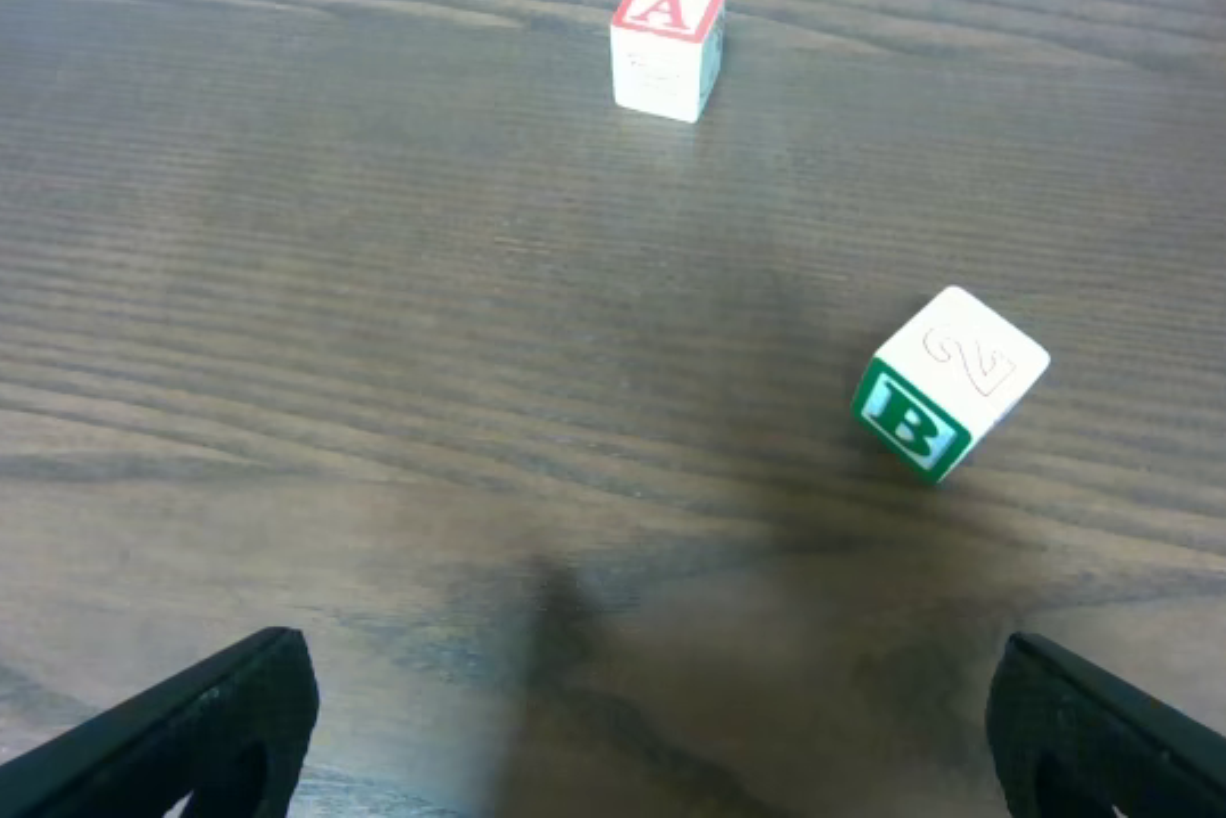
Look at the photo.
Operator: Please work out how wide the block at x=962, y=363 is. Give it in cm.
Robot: 4.0
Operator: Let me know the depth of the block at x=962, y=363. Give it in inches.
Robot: 6.8
